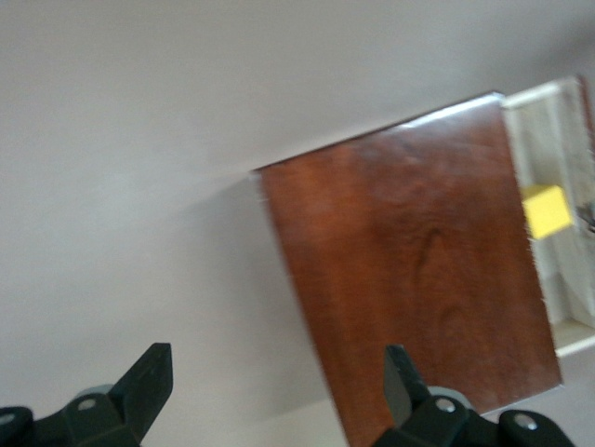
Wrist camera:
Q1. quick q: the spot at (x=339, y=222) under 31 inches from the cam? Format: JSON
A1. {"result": true}

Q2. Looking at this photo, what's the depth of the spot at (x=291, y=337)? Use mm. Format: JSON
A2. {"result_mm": 609}

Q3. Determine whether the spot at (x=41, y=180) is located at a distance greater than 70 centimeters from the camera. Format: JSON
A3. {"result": false}

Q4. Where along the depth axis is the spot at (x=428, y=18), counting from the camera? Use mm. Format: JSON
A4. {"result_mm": 543}

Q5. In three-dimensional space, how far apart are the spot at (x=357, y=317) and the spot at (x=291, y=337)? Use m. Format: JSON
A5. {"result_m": 0.257}

